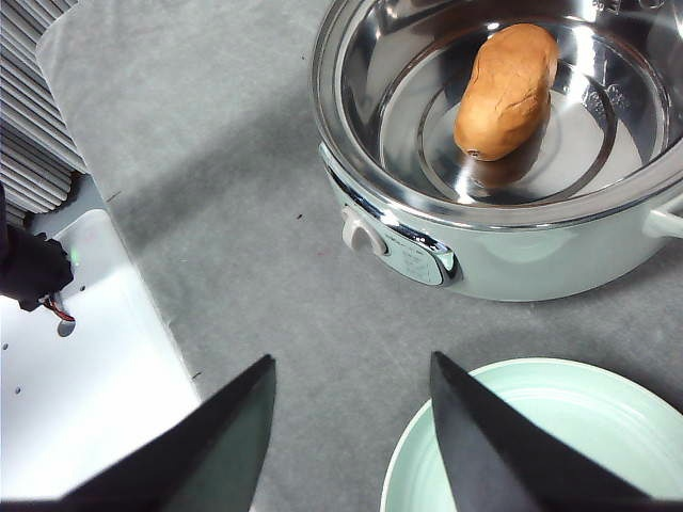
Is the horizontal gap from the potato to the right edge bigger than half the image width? No.
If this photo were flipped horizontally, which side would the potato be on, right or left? Left.
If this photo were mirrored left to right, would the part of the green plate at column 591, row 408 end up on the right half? No.
